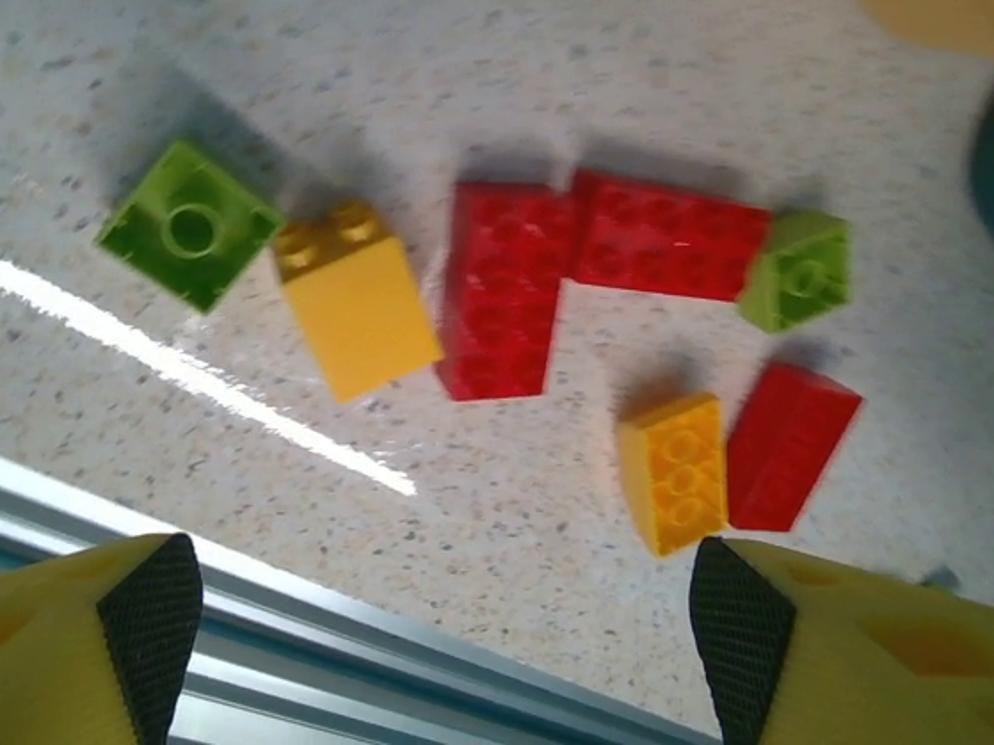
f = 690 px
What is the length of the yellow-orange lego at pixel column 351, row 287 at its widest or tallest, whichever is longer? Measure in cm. 4.6 cm
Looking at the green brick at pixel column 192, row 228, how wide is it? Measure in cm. 3.0 cm
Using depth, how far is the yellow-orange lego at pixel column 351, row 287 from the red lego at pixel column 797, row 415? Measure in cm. 18.0 cm
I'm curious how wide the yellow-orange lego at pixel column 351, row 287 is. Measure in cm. 3.0 cm
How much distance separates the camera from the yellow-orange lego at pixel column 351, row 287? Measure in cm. 17.2 cm
